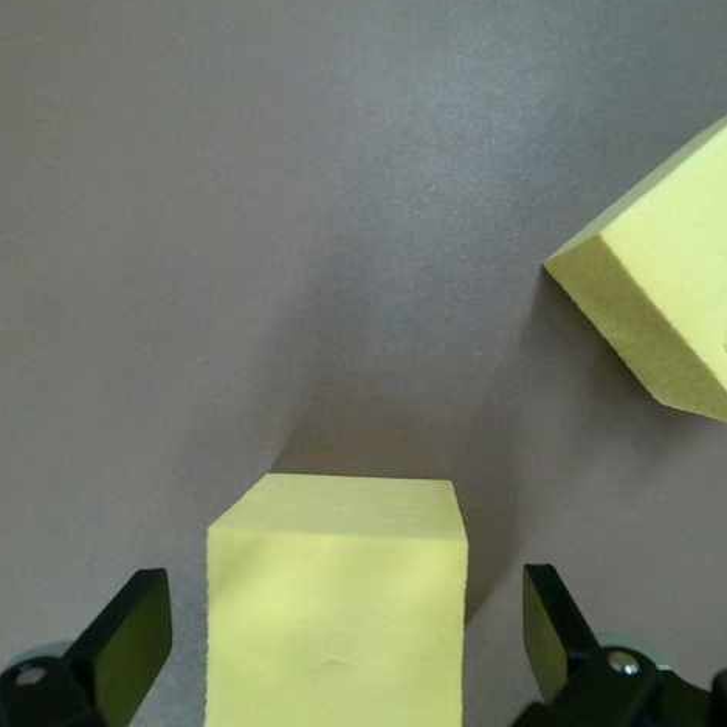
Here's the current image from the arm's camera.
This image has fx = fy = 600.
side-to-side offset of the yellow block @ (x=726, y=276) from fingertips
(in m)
right by 0.087 m
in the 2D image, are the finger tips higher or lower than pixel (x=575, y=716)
higher
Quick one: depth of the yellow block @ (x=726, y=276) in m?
approx. 0.133 m
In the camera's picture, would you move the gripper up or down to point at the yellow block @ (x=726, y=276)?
up
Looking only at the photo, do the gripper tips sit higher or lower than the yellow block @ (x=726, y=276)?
lower
